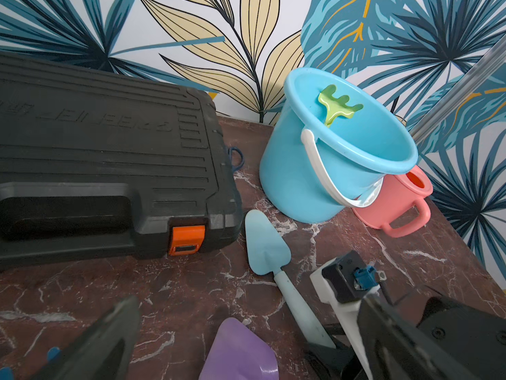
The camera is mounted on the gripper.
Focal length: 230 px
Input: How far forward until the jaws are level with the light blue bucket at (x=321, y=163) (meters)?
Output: 0.188 m
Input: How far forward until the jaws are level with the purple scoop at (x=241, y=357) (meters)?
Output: 0.075 m
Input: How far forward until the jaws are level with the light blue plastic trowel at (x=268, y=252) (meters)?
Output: 0.199 m
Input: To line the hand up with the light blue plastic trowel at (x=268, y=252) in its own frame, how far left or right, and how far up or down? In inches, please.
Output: right by 1.2 in, then down by 6.7 in
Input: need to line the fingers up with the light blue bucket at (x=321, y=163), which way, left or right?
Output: right
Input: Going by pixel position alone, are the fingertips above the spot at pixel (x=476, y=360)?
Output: yes
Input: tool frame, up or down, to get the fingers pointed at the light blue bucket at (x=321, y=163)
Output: down
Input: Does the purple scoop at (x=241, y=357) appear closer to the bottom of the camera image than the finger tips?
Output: yes
